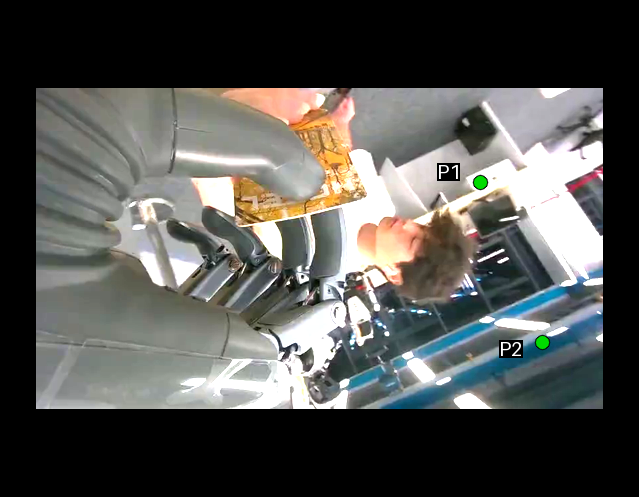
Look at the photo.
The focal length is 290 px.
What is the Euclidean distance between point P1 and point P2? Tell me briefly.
Close to 7.4 feet.
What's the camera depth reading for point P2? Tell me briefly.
11.0 feet from the camera.
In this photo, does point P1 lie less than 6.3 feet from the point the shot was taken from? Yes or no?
no
